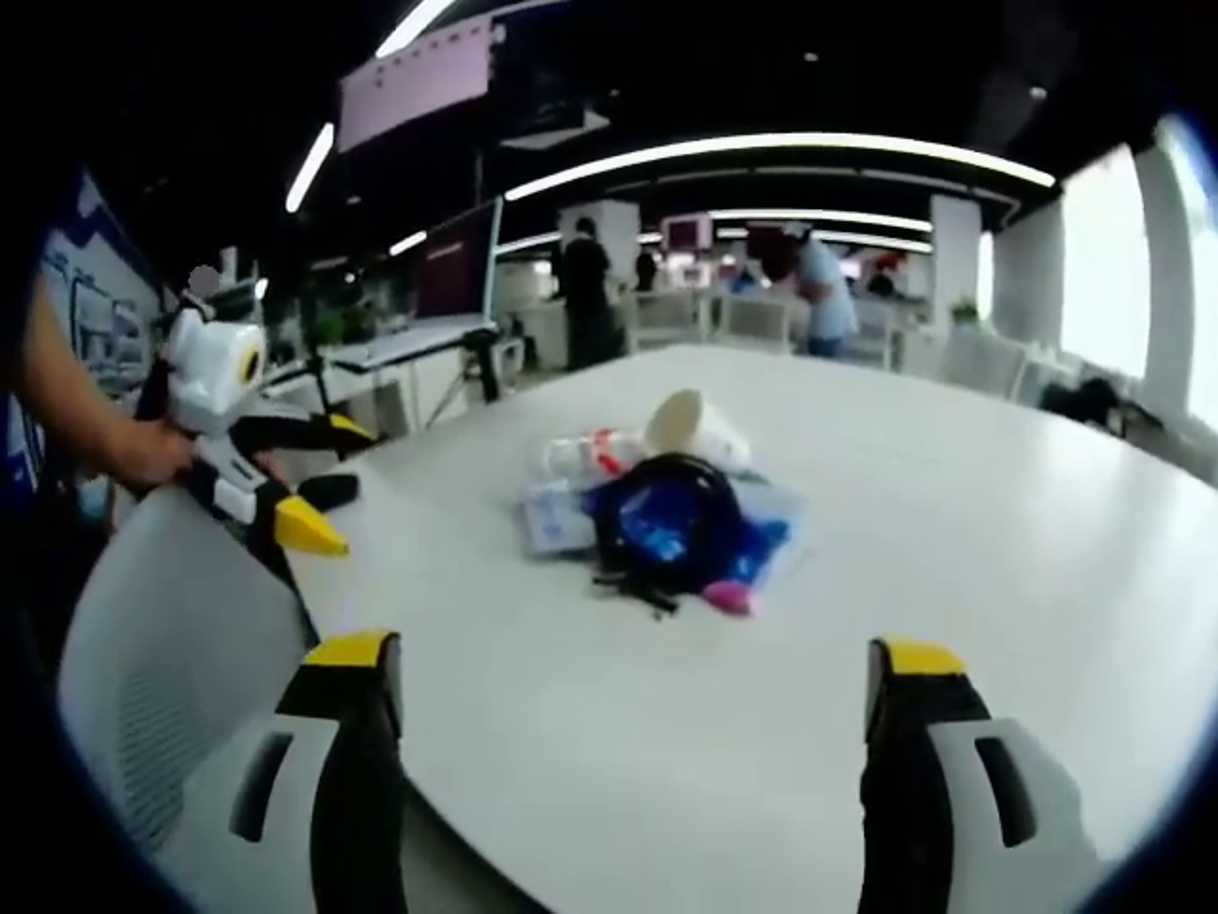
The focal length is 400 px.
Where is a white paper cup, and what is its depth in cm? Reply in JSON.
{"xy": [687, 427], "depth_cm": 32.9}
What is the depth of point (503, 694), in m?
0.195
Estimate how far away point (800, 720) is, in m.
0.167
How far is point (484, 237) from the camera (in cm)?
62.0
